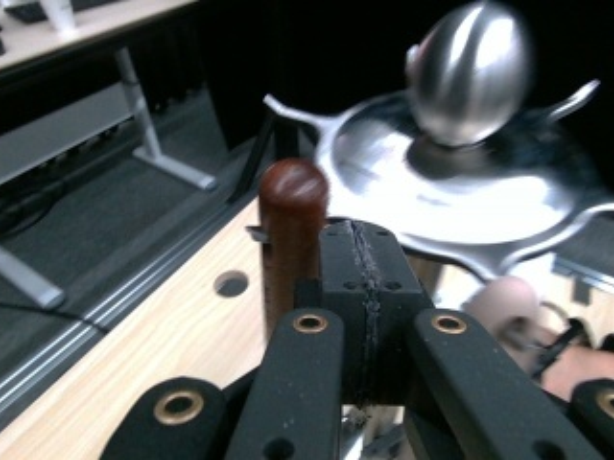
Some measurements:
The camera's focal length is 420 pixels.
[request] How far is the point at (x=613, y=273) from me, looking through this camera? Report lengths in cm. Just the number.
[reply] 141
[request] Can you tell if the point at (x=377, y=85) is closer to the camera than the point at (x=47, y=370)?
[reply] nope
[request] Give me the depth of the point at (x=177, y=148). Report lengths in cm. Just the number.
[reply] 210
